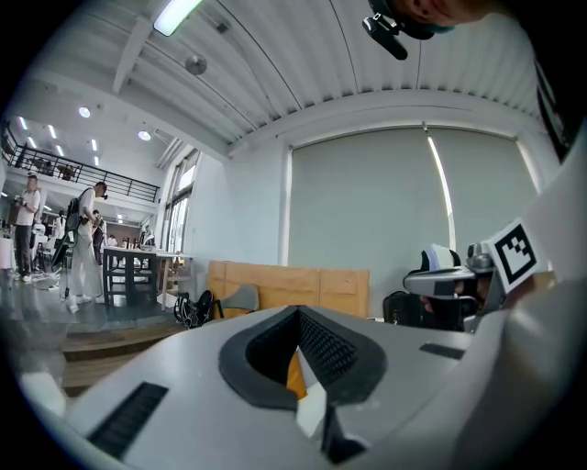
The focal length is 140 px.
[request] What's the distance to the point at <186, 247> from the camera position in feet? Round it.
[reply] In camera coordinates, the point at <186, 247> has a depth of 8 feet.
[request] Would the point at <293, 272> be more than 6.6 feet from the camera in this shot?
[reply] no
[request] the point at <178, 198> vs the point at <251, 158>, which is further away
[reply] Out of the point at <178, 198> and the point at <251, 158>, the one further from the camera is the point at <178, 198>.
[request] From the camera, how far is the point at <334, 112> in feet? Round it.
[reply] The point at <334, 112> appears at a camera distance of 4 feet.
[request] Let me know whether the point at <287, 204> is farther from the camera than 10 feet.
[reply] no
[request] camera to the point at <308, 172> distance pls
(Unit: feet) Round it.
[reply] From the lens, the point at <308, 172> is about 5 feet away.
